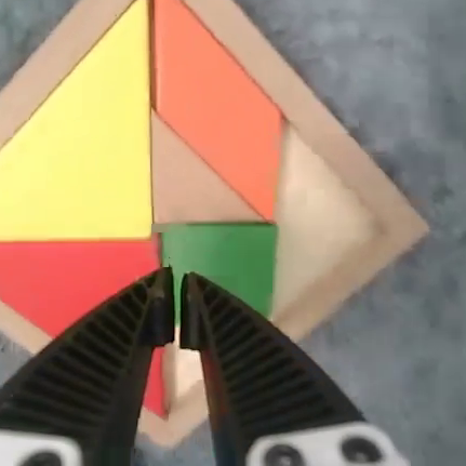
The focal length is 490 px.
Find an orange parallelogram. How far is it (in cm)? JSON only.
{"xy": [215, 98], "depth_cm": 14.6}
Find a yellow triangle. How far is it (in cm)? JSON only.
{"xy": [72, 162], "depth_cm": 14.8}
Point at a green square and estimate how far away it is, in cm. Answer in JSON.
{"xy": [226, 261], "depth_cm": 16.3}
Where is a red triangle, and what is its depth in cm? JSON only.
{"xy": [42, 276], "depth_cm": 15.7}
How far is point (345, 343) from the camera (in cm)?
19.0
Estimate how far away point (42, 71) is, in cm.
14.1
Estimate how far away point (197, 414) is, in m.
0.18
